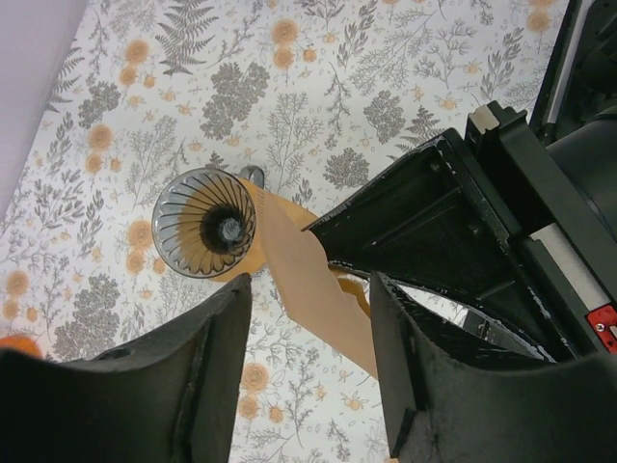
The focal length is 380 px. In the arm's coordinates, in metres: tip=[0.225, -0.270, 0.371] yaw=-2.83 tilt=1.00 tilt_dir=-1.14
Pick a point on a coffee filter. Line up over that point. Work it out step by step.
Coffee filter: at (308, 280)
Spot straight below the gripper: (320, 282)
Offset right in the image ≈ -0.005 m
Offset up in the image ≈ 0.001 m
Image right, in the arm's axes = (cos(yaw), sin(yaw)) = (cos(-2.83), sin(-2.83)) = (-0.952, -0.307)
Image up, in the arm's axes = (-sin(yaw), cos(yaw)) = (0.307, -0.952)
Move = offset right · image right + offset up · image up = -0.005 · (-0.952, -0.307) + 0.001 · (0.307, -0.952) = (0.005, 0.001) m
Goal = tip + move = (0.225, -0.270) + (0.005, 0.001) = (0.230, -0.269) m
Length of the move = √(0.005² + 0.001²) = 0.005 m
Lined up already (within 0.02 m)? 0.005 < 0.02, so yes
